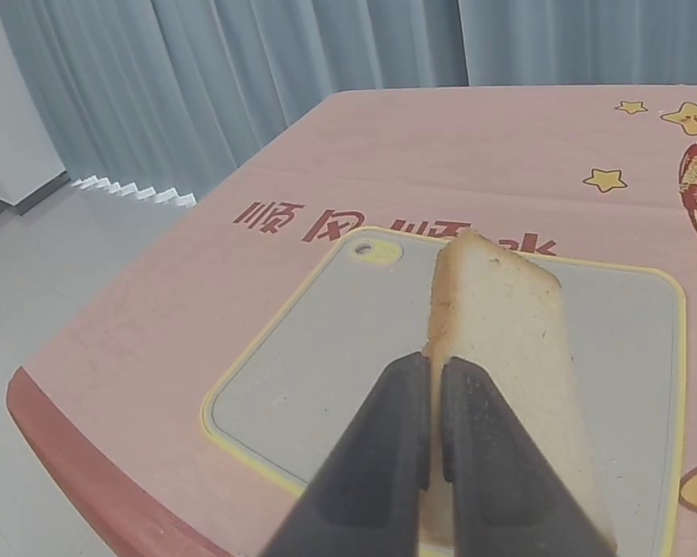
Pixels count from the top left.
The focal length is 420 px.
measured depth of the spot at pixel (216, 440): 25.8 cm
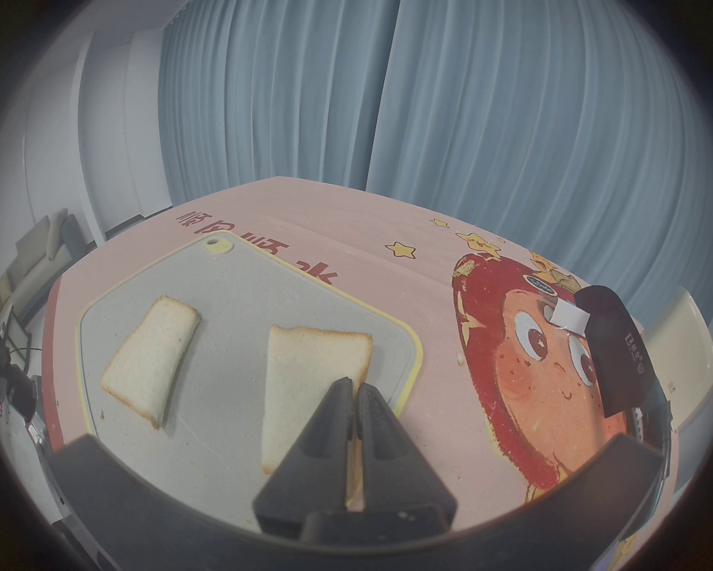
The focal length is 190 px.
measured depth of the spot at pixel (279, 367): 9.7 cm
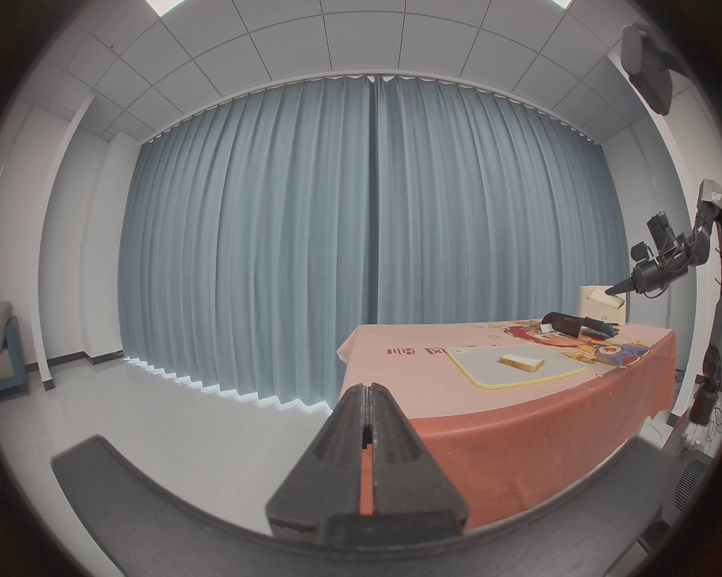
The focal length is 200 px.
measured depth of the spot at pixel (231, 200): 130.6 cm
